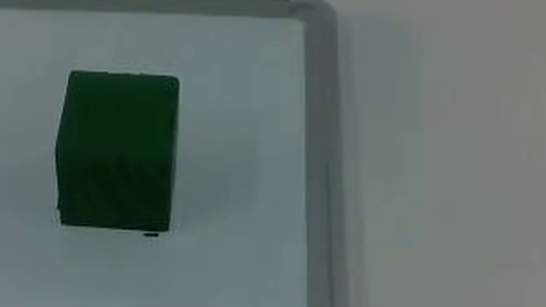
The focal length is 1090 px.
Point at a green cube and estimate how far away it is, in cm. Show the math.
Position in the image: (119, 117)
Endpoints: (111, 227), (120, 74)
Apparent size = sqrt((120 - 111)^2 + (227 - 74)^2) = 153 px
Physical size ≈ 6.7 cm
Depth = focal length * physical size / apparent size = 1090 * 6.7 / 153 = 47.7 cm
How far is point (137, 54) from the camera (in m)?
0.565
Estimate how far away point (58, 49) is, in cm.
56.9
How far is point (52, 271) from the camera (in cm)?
47.2
